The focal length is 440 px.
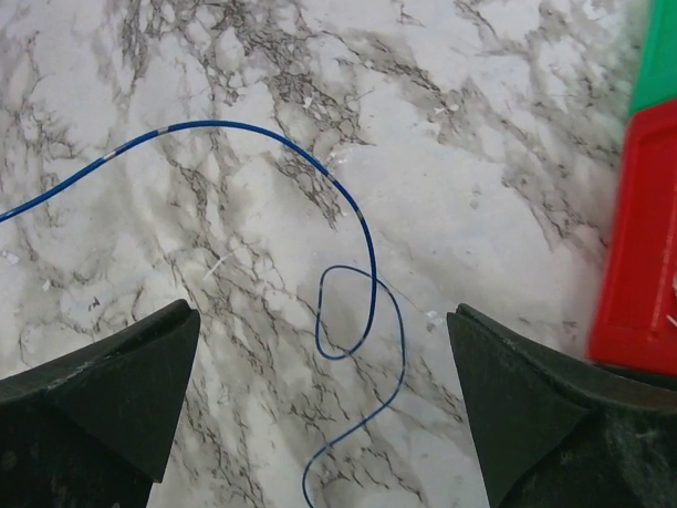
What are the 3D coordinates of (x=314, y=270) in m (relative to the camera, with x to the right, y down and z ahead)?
(-0.014, 0.010, 0.257)

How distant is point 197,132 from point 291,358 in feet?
0.57

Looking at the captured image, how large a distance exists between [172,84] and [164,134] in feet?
0.14

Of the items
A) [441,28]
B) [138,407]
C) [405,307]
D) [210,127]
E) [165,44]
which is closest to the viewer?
[138,407]

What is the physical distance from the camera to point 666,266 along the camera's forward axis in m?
0.17

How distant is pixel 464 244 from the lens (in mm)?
240

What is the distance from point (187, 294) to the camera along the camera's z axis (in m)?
0.27

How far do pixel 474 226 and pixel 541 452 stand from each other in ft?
0.57

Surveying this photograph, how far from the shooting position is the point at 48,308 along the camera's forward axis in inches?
11.67

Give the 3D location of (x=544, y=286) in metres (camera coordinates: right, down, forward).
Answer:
(0.107, 0.017, 0.224)

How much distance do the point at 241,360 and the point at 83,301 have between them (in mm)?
126

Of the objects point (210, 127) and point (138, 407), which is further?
point (210, 127)

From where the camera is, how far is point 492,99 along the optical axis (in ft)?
0.85

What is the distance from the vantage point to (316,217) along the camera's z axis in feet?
0.87

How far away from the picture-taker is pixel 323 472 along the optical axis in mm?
225

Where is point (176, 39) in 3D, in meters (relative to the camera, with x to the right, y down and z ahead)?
(-0.127, -0.168, 0.337)

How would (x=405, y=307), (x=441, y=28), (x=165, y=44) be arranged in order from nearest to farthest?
(x=405, y=307)
(x=441, y=28)
(x=165, y=44)

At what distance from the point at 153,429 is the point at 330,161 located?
0.20 m

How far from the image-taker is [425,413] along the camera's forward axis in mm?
221

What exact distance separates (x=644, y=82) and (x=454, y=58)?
4.23 inches

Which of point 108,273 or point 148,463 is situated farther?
point 108,273

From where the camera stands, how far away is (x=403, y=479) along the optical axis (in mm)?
215

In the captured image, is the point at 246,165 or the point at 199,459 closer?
the point at 199,459
